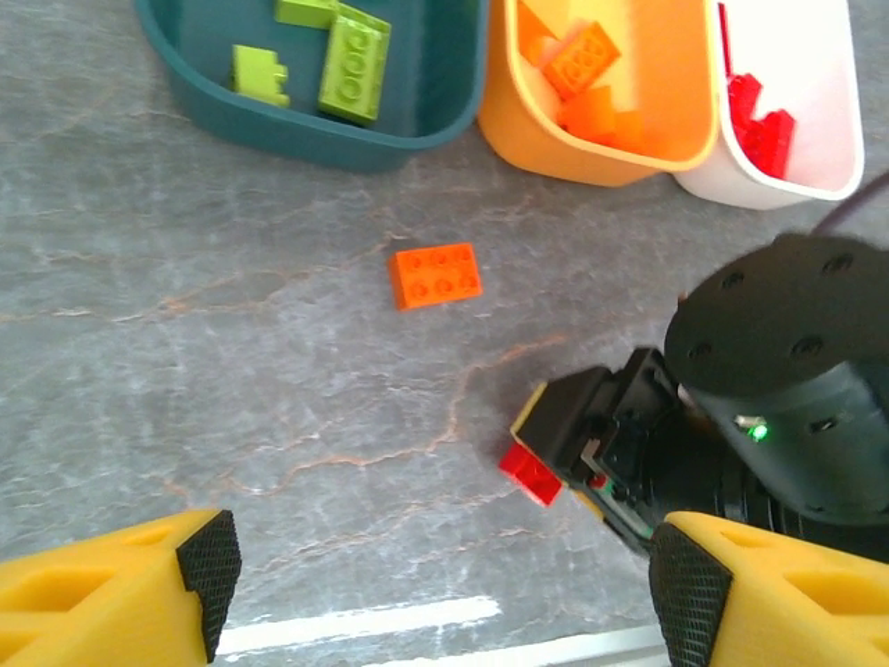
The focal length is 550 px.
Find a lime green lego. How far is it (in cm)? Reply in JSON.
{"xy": [359, 35], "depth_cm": 31.6}
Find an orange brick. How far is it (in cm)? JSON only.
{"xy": [439, 274], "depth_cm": 31.4}
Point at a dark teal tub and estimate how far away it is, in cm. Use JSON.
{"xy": [434, 82], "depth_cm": 32.8}
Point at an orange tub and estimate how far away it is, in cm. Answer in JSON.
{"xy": [661, 77], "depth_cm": 39.6}
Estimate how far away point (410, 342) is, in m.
0.322
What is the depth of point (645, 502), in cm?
22.9
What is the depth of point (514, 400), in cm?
34.6
